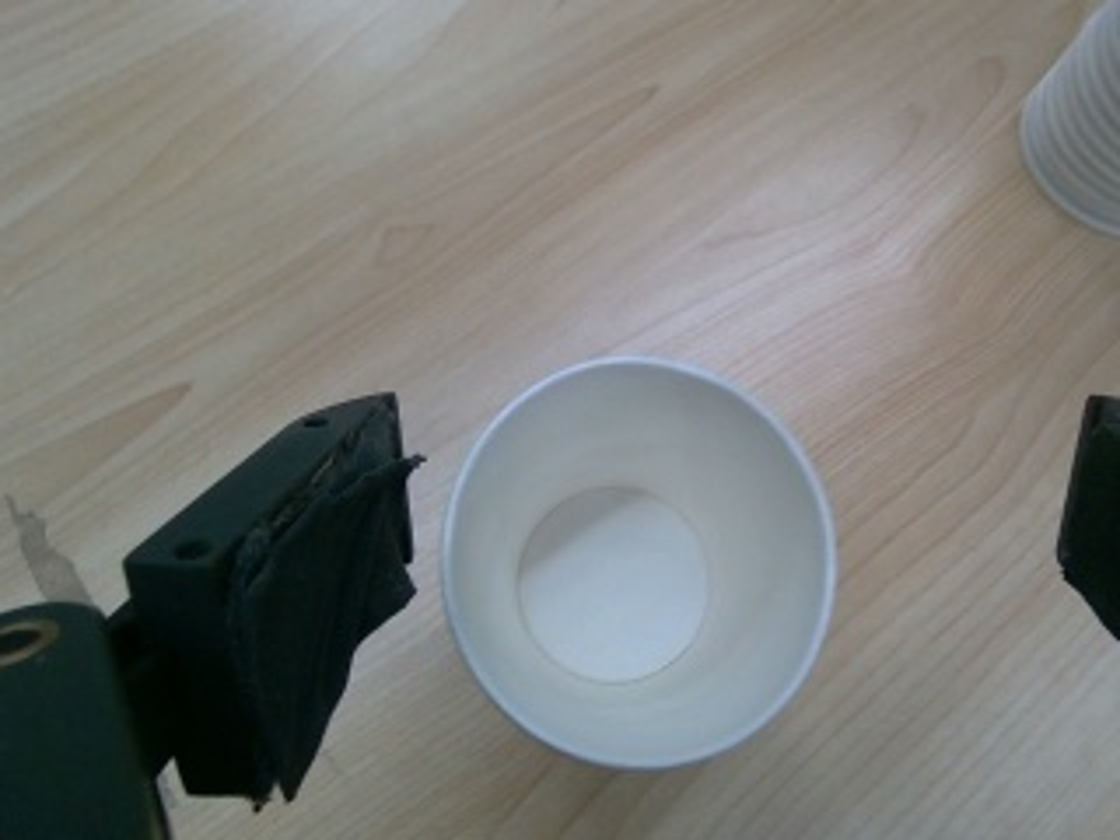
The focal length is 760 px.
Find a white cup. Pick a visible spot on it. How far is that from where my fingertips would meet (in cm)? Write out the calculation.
Where the fingertips would meet: pixel (725, 434), depth ≈ 11.2 cm
White cup: pixel (638, 561), depth ≈ 21.4 cm
Ahead = object depth - fingertip depth = 21.4 - 11.2 = 10.2 cm
Right of the fingertips ≈ -1.5 cm
Down from the fingertips ≈ 3.8 cm
Total distance = √(ahead² + right² + down²) = √(10.2² + (-1.5)² + 3.8²) = 11.0 cm
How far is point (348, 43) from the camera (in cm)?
25.1
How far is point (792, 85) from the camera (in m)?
0.267
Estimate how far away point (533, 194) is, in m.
0.243
